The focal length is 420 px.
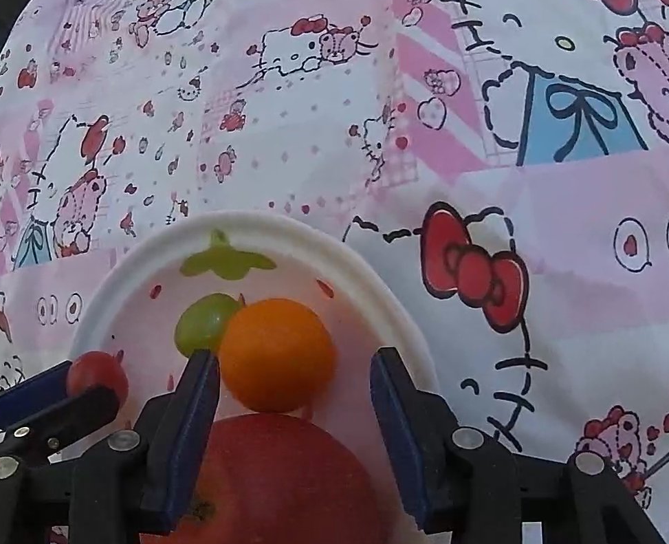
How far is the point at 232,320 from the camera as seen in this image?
0.498 feet

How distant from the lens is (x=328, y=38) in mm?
198

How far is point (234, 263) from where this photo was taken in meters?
0.185

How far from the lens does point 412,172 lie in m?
0.151

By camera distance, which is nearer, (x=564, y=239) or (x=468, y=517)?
(x=468, y=517)

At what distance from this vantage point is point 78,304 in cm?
21.8

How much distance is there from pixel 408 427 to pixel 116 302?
17.6cm

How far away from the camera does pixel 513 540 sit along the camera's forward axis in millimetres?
51

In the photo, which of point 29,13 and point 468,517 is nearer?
point 468,517

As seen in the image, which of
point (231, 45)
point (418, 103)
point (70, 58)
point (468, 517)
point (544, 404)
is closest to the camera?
point (468, 517)

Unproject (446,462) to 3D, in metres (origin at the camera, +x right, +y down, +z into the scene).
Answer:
(0.022, 0.036, 0.073)

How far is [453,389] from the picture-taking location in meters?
0.139

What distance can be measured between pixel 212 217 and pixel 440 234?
3.90 inches

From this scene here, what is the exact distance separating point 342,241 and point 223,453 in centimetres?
8.4

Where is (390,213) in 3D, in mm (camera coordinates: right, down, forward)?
(21, -21, 154)

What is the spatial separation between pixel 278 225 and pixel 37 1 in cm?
42.7

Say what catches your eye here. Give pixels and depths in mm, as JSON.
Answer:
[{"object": "grape", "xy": [203, 321], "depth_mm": 171}, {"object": "apple", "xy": [268, 511], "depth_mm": 100}, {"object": "orange", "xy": [276, 354], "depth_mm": 139}, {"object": "plate", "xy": [398, 324], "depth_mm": 140}]

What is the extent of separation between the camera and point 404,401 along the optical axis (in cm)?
9.0
